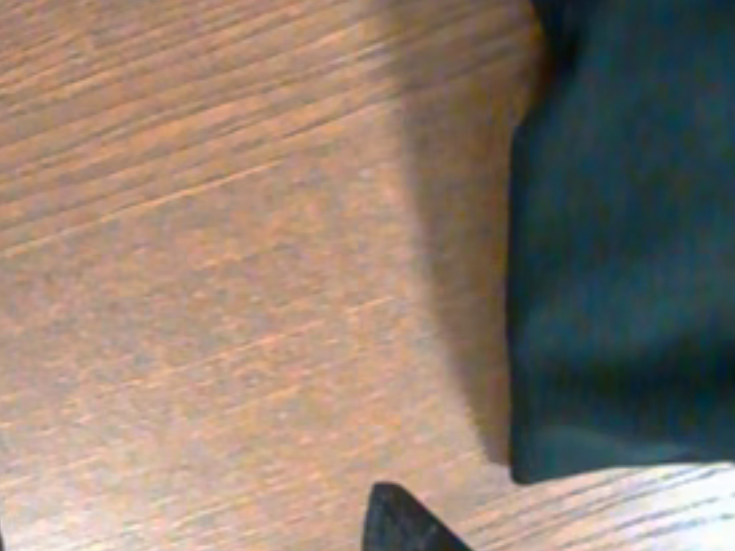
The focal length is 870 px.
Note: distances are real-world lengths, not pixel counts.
Say how far the spot at pixel (x=134, y=97) is from the spot at pixel (x=573, y=284). Round it. Write numbers in words.

fourteen centimetres

Please determine how far apart the spot at pixel (x=608, y=41) and the spot at pixel (x=180, y=493) are. Round it. Write numbers in words.

twenty centimetres

From this vantage point, how far off is the spot at pixel (x=180, y=493)? Round it. Write numbers in words.

twenty-nine centimetres

How far from the camera would you say the spot at pixel (x=134, y=97) is? Round it. Write numbers in words.

twenty-six centimetres

